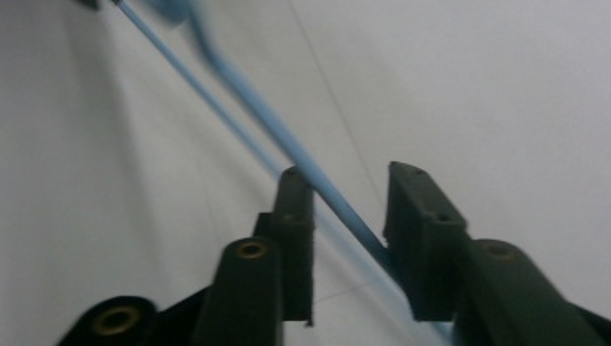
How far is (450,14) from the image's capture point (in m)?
0.274

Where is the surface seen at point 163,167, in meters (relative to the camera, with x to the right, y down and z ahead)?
(-0.079, -0.003, 0.205)

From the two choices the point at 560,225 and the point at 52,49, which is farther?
the point at 52,49

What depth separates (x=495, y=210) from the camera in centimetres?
20.7

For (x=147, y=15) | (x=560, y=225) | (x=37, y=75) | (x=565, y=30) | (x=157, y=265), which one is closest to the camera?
(x=157, y=265)

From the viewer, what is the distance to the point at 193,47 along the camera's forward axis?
245 mm

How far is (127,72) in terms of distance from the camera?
23.2 cm

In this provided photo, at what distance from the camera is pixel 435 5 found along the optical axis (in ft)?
0.910

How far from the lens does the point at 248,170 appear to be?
0.681 ft

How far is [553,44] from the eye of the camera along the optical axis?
0.268 meters

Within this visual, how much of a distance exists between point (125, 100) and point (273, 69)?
0.307 ft

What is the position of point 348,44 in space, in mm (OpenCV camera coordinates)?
(31, -91, 255)

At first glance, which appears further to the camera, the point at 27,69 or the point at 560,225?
the point at 27,69

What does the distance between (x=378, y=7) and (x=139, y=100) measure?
0.601ft

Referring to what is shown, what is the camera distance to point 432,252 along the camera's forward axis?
0.074 meters

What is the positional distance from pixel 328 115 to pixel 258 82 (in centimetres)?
5.1

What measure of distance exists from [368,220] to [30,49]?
237 mm

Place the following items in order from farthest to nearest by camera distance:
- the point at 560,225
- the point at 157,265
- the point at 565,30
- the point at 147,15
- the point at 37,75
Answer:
the point at 565,30 → the point at 147,15 → the point at 37,75 → the point at 560,225 → the point at 157,265

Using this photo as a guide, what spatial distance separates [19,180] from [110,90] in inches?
2.77

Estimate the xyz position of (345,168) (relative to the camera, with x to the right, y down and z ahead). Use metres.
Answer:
(0.024, -0.002, 0.212)

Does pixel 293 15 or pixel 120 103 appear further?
pixel 293 15

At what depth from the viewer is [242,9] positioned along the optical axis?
262mm

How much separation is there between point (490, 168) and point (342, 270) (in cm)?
11.3
